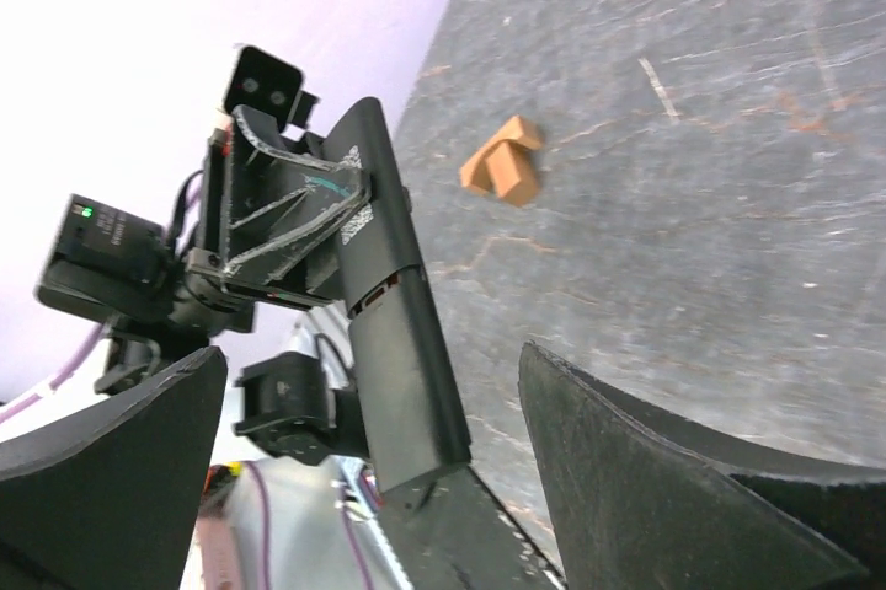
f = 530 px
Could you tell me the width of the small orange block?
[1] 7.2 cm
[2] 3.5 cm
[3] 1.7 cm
1

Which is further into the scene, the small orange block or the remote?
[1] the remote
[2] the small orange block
2

